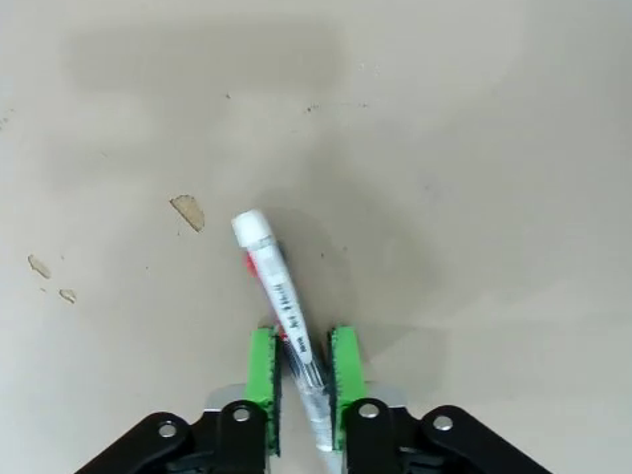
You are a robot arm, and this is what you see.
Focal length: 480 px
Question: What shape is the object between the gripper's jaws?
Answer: It is long, thin and roughly cylindrical, like a pen or marker.

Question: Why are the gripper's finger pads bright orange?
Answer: The finger pads are actually bright green, not orange, and the photo doesn't show why that colour was chosen.

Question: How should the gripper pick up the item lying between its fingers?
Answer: Close the fingers gently on both sides of its narrow body, then lift it straight up.

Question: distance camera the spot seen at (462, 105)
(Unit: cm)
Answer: 13.4

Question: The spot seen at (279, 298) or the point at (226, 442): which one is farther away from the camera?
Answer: spot seen at (279, 298)

